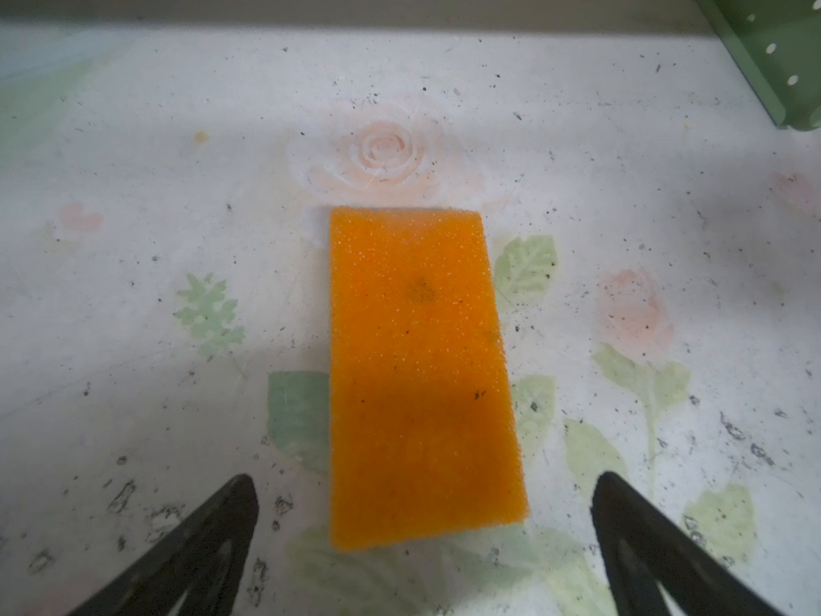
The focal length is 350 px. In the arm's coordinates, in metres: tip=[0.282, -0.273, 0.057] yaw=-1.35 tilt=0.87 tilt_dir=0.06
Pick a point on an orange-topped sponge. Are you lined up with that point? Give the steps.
Orange-topped sponge: at (424, 445)
Going straight down, the gripper lands at: (409, 490)
Error right in the image: about 0.005 m
Error up in the image: about 0.012 m
Image right, in the arm's axes = (cos(yaw), sin(yaw)) = (cos(-1.35), sin(-1.35)) = (0.219, -0.976)
Image up, in the arm's axes = (-sin(yaw), cos(yaw)) = (0.976, 0.219)
Move = error right * image right + error up * image up = 0.005 * (0.219, -0.976) + 0.012 * (0.976, 0.219) = (0.013, -0.002) m
Target = tip + move = (0.282, -0.273) + (0.013, -0.002) = (0.295, -0.275) m
Distance to move = sqrt(0.013^2 + (-0.002)^2) = 0.013 m
Lined up (within 0.02 m)? 0.013 < 0.02, so yes
